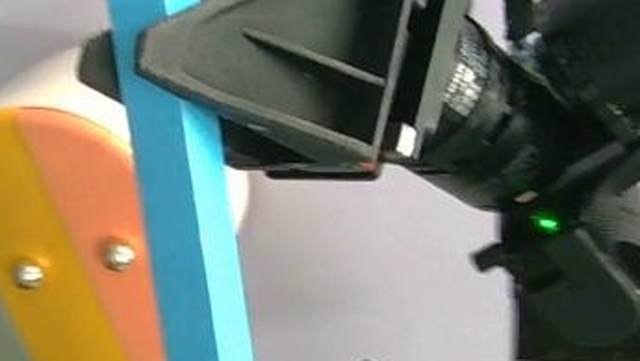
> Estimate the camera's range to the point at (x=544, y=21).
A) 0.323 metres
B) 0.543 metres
A
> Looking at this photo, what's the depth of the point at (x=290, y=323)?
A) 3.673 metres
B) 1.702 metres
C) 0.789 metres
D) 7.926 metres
C
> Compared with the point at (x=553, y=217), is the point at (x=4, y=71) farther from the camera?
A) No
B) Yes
B
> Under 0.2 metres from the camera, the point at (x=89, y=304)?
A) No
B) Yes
A
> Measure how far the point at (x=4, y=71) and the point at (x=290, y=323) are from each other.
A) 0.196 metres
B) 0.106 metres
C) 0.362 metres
C
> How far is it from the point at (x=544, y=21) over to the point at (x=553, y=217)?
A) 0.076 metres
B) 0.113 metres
A
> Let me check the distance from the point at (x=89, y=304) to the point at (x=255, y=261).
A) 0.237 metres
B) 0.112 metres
A
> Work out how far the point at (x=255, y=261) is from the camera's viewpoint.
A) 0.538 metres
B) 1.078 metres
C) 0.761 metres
C
